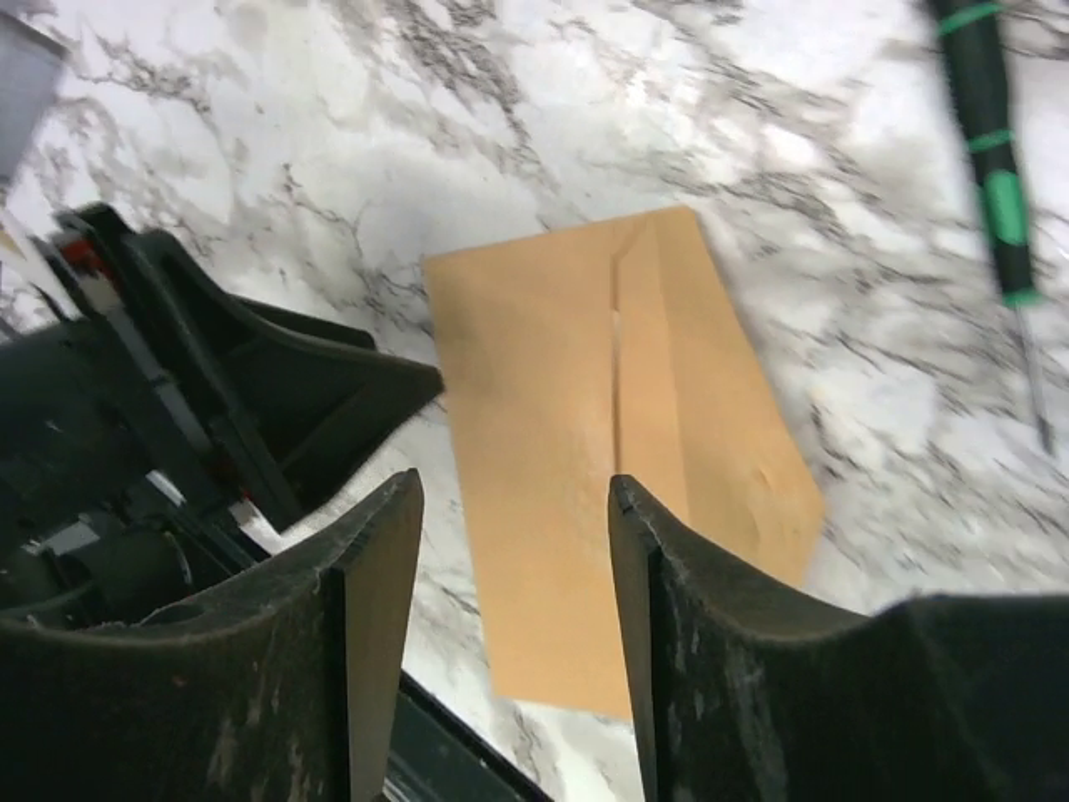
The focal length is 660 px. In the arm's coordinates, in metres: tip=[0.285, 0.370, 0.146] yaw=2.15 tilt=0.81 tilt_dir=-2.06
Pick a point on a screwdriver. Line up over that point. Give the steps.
Screwdriver: at (991, 167)
Where the gripper would land: (671, 402)
Offset right in the image ≈ 0.099 m
Offset up in the image ≈ 0.078 m
Image right, in the arm's axes = (cos(yaw), sin(yaw)) = (cos(2.15), sin(2.15)) = (-0.547, 0.837)
Image up, in the arm's axes = (-sin(yaw), cos(yaw)) = (-0.837, -0.547)
Move = offset right × image right + offset up × image up = 0.099 × (-0.547, 0.837) + 0.078 × (-0.837, -0.547) = (-0.119, 0.040) m
New position = tip + move = (0.285, 0.370) + (-0.119, 0.040) = (0.166, 0.410) m
Length of the move = √((-0.119)² + 0.040²) = 0.126 m
Lined up before moving (within 0.02 m)? 0.126 ≥ 0.02, so no
